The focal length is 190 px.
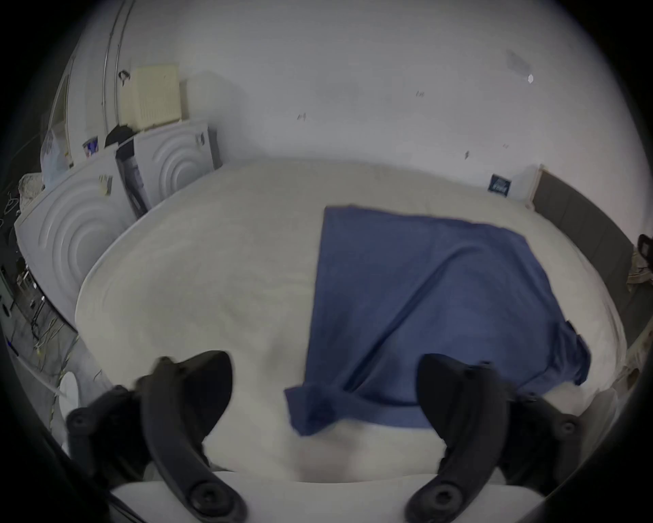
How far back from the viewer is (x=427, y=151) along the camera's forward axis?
88.6 centimetres

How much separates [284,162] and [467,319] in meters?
0.96

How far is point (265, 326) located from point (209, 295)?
4.57 inches

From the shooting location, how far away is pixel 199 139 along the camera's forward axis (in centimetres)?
83.7

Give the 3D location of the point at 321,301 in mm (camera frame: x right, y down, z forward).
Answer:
(-8, 55, 272)

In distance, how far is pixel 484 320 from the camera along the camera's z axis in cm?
23.7

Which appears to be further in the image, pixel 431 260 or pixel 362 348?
pixel 431 260

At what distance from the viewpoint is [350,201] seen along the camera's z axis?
515 mm

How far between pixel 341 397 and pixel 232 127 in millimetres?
1452

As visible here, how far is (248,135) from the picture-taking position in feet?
3.28

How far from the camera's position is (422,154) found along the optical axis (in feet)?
2.97

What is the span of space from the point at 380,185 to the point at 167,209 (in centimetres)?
76.2

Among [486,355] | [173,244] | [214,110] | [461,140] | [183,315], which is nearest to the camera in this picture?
[486,355]

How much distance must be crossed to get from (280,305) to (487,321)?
330 millimetres

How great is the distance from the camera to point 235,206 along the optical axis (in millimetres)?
492

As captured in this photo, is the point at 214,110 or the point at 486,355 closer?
the point at 486,355

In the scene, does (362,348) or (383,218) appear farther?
(383,218)

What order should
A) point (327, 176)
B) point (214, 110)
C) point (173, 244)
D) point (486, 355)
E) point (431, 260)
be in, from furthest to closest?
point (214, 110)
point (327, 176)
point (173, 244)
point (431, 260)
point (486, 355)

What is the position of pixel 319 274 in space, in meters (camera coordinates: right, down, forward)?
(-0.012, 0.019, 0.311)

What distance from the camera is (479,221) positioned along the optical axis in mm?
497

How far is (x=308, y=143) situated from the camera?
0.99m

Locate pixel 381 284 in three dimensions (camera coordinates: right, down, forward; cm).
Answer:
(8.5, 3.5, 29.6)

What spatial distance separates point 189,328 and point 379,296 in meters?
0.29
